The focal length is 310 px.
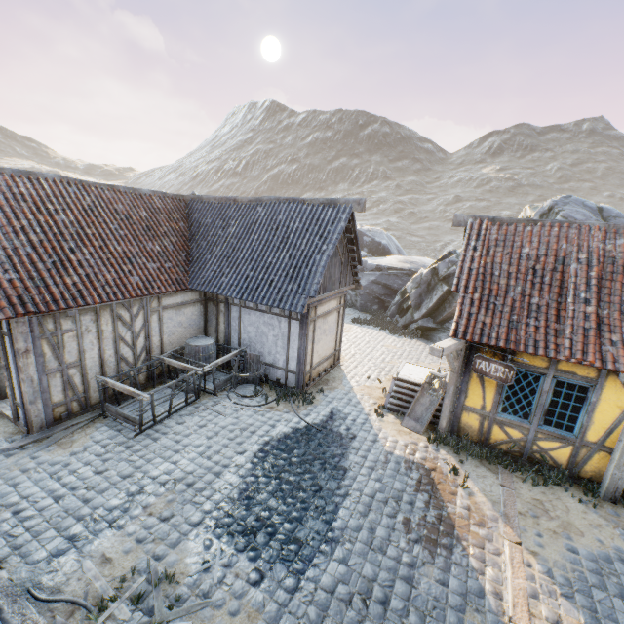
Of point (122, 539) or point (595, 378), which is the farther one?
point (595, 378)

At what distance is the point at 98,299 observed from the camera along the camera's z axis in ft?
25.8

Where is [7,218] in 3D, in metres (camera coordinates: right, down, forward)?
(-7.26, -2.22, 7.43)

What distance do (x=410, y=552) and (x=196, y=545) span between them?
3602mm

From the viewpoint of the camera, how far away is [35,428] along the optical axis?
7.24 metres

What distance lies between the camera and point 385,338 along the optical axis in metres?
15.9

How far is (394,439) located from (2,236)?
1057 cm

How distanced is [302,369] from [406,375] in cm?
341

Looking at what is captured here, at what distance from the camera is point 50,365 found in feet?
23.9

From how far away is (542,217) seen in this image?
1413 cm

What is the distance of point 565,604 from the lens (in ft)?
15.5

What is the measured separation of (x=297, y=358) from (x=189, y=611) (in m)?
6.27

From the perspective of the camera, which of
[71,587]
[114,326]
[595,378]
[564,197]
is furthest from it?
[564,197]

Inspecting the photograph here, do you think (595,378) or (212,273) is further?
(212,273)

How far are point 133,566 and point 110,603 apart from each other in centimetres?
50

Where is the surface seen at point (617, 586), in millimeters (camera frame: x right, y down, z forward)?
(4933, 4429, 5035)

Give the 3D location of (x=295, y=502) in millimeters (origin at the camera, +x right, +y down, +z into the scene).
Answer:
(-314, 3721, 6090)

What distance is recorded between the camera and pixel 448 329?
15.9 meters

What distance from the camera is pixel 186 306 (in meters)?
10.5

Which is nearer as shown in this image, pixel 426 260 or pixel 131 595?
pixel 131 595

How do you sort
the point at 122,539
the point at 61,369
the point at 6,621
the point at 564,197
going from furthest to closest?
1. the point at 564,197
2. the point at 61,369
3. the point at 122,539
4. the point at 6,621

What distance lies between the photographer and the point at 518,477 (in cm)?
721

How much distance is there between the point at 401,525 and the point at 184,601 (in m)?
3.73
